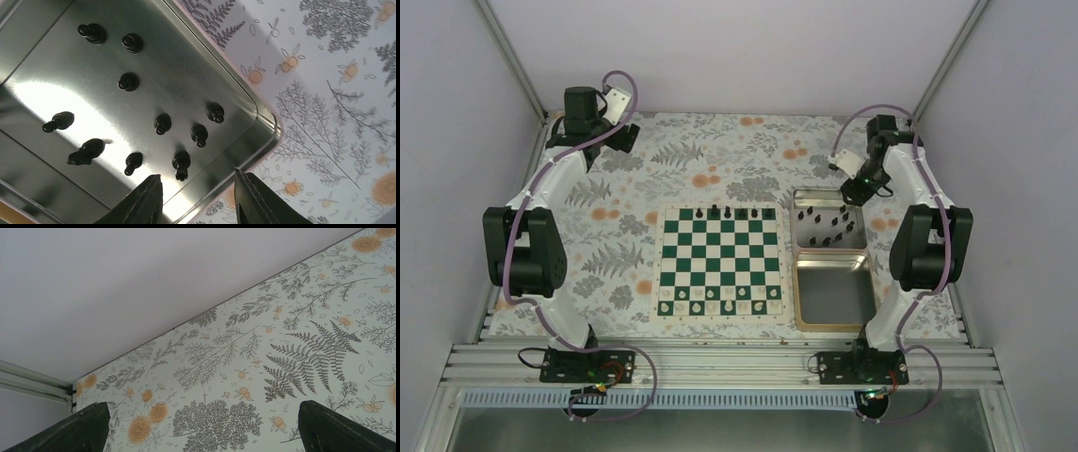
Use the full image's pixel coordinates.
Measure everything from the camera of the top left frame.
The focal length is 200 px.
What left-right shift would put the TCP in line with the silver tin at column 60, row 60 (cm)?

Left by 12.0 centimeters.

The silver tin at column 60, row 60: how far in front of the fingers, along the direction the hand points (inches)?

3.7 inches.

